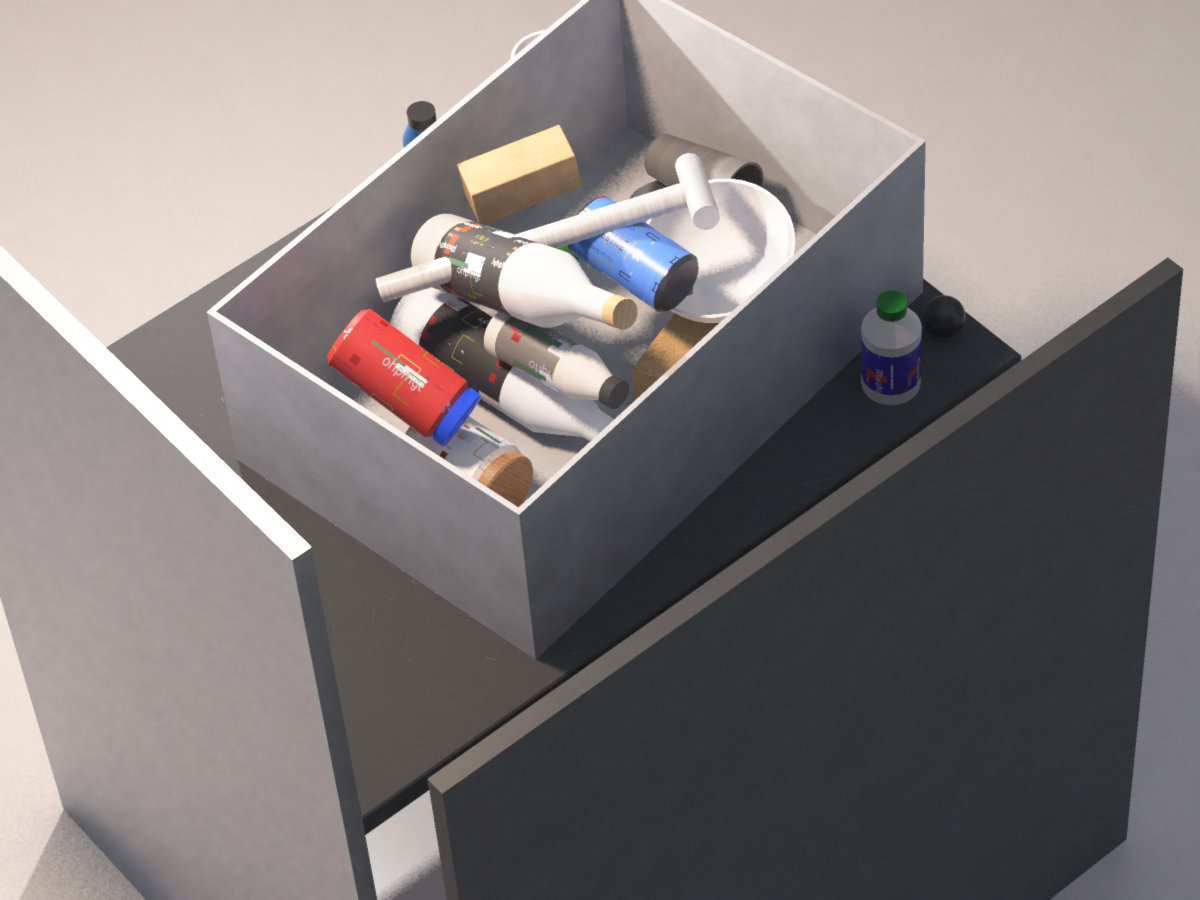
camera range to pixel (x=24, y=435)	3.45 m
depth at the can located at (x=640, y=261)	3.54 m
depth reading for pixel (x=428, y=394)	3.45 m
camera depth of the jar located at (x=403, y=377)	3.46 m
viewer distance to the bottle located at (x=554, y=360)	3.51 m
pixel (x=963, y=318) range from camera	3.66 m
